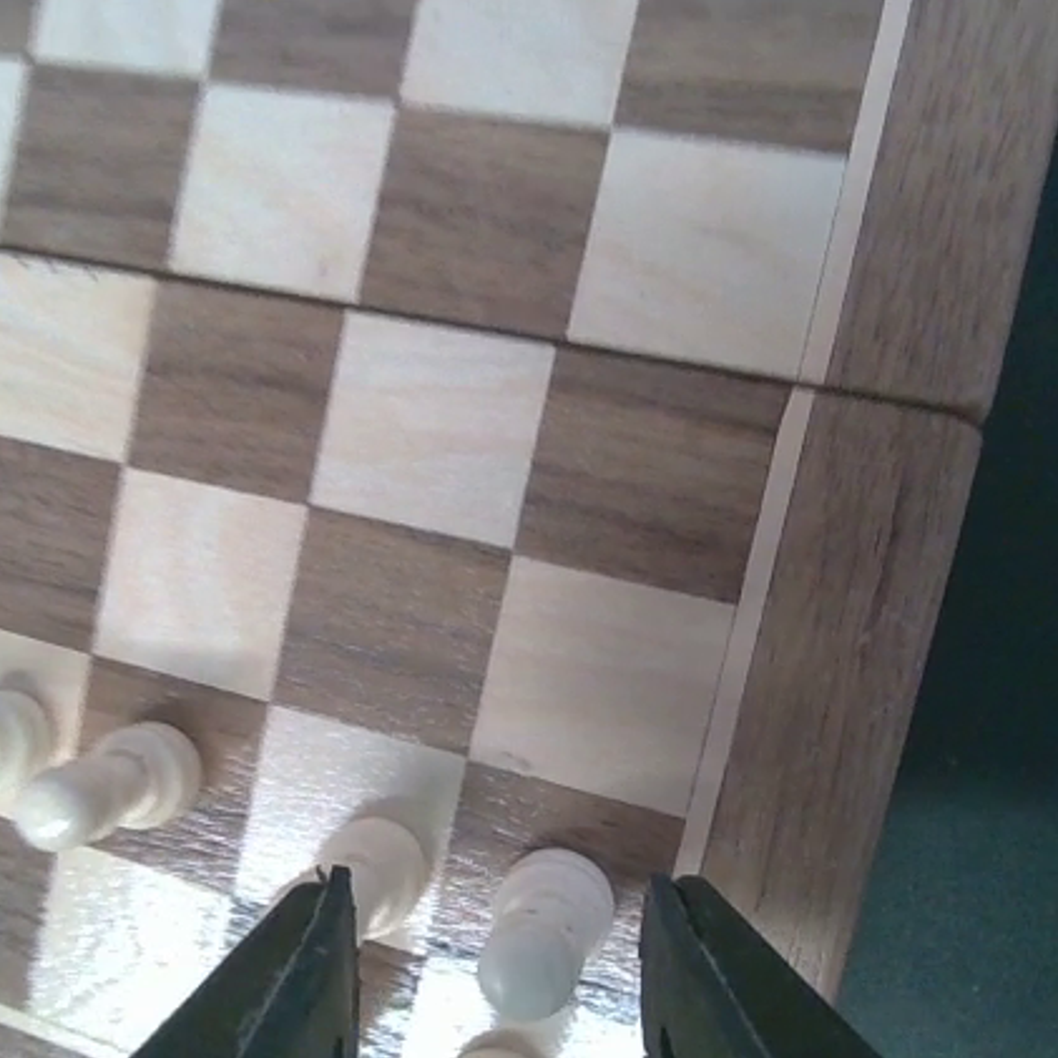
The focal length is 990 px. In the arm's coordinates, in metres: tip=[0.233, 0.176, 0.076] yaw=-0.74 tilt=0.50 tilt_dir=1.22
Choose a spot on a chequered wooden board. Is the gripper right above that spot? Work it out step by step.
Chequered wooden board: at (147, 353)
Spot straight below the gripper: (556, 834)
Offset right in the picture ≈ -0.061 m
Offset up in the picture ≈ 0.069 m
Picture right, in the arm's axes = (cos(yaw), sin(yaw)) = (cos(-0.74), sin(-0.74)) = (0.738, -0.674)
Picture up, in the arm's axes = (-sin(yaw), cos(yaw)) = (0.674, 0.738)
Move = offset right × picture right + offset up × picture up = -0.061 × (0.738, -0.674) + 0.069 × (0.674, 0.738) = (0.001, 0.092) m
Goal = tip + move = (0.233, 0.176) + (0.001, 0.092) = (0.234, 0.268) m
Distance to move = √(0.001² + 0.092²) = 0.092 m
Lined up (within 0.02 m)? 0.092 ≥ 0.02, so no
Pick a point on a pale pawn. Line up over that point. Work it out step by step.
Pale pawn: at (136, 780)
Spot straight below the gripper: (556, 834)
Offset right in the picture ≈ -0.056 m
Offset up in the picture ≈ 0.008 m
Picture right, in the arm's axes = (cos(yaw), sin(yaw)) = (cos(-0.74), sin(-0.74)) = (0.738, -0.674)
Picture up, in the arm's axes = (-sin(yaw), cos(yaw)) = (0.674, 0.738)
Move = offset right × picture right + offset up × picture up = -0.056 × (0.738, -0.674) + 0.008 × (0.674, 0.738) = (-0.036, 0.044) m
Goal = tip + move = (0.233, 0.176) + (-0.036, 0.044) = (0.197, 0.220) m
Distance to move = √((-0.036)² + 0.044²) = 0.057 m
Lined up before the move (within 0.02 m)? 0.057 ≥ 0.02, so no
